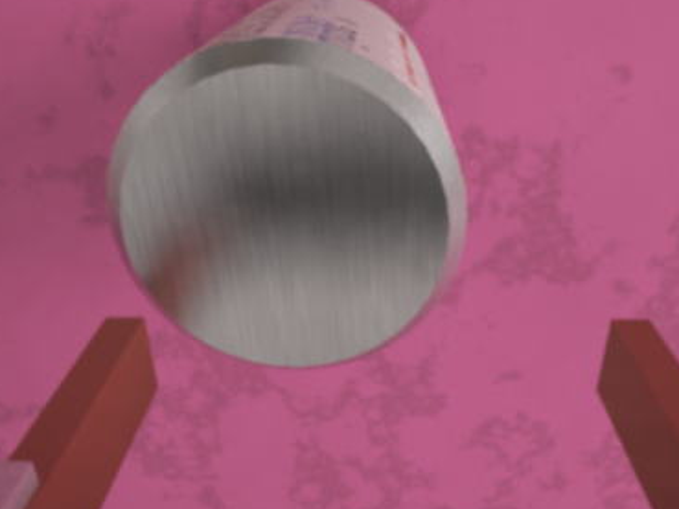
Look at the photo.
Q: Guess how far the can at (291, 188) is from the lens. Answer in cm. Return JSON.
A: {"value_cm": 12.7}
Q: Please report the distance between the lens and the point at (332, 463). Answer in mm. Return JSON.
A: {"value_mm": 305}
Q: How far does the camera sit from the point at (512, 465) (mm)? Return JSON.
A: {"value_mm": 301}
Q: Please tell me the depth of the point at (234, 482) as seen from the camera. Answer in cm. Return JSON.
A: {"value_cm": 31.3}
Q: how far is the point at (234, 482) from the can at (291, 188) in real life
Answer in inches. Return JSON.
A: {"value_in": 9.0}
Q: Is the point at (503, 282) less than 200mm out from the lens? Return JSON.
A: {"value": false}
